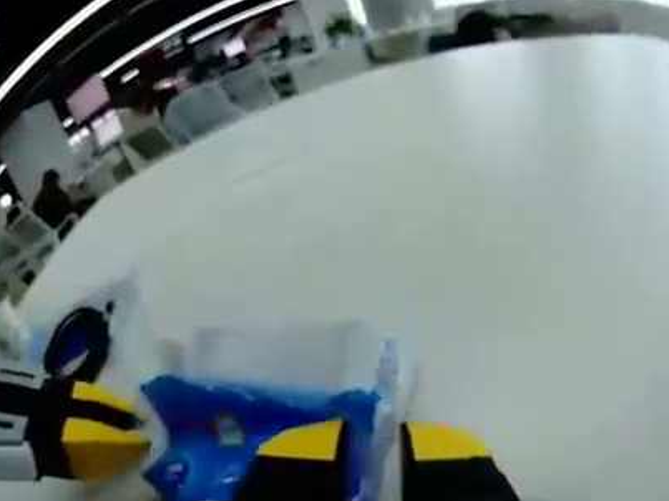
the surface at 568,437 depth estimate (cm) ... 10.9
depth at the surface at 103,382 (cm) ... 24.5
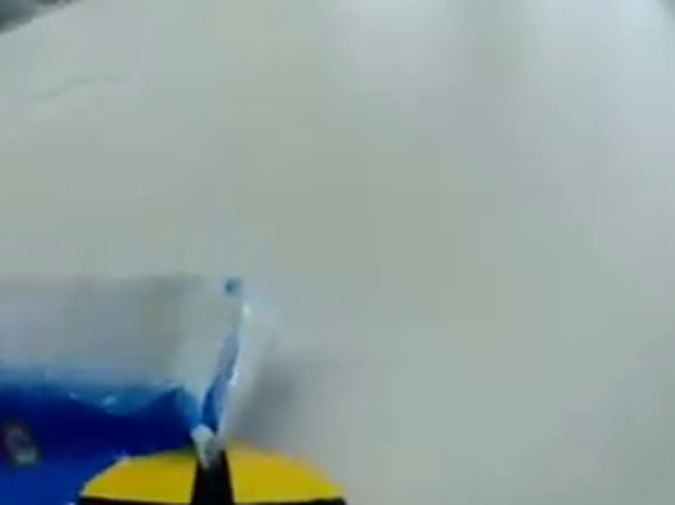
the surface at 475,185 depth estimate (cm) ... 23.3
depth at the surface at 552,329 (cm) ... 17.1
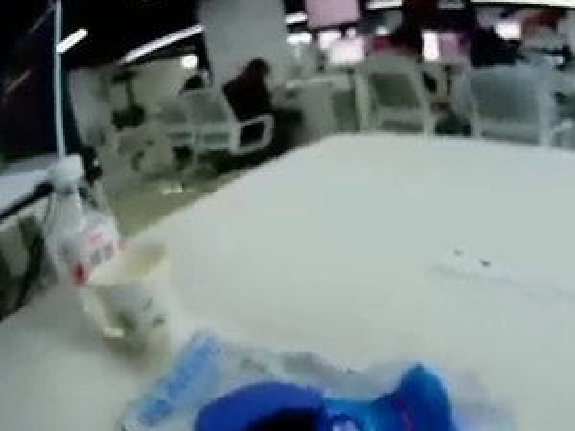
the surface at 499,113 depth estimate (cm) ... 193.1
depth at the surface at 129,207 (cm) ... 352.2
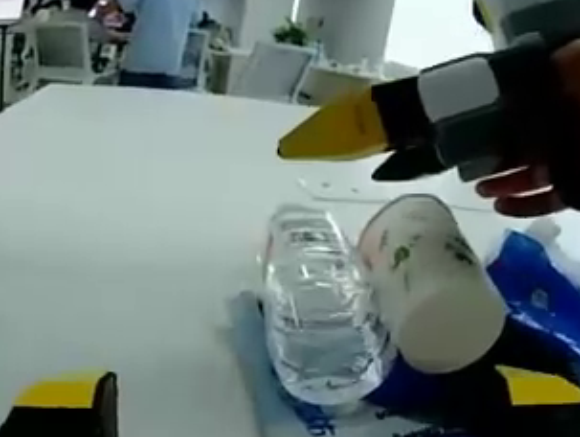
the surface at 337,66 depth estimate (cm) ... 348.8
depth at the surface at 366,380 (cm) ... 17.0
